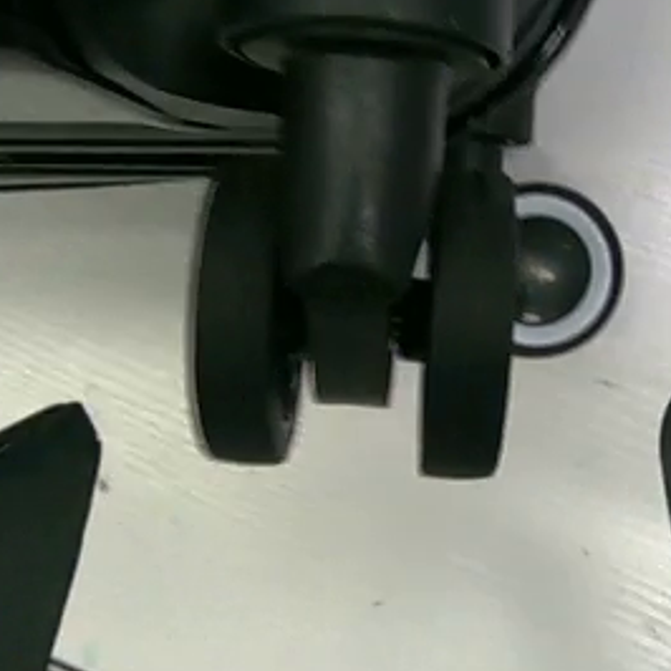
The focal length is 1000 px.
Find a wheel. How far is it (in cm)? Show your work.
Location: (245, 364)
Endpoints: (192, 314), (296, 314)
Apparent size = 296 − 192 = 104 px
Real size ≈ 1.5 cm
Depth = focal length × real size / apparent size = 1000 × 1.5 / 104 = 14.4 cm
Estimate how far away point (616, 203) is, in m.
0.35
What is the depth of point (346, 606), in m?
0.36
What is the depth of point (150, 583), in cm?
36.4
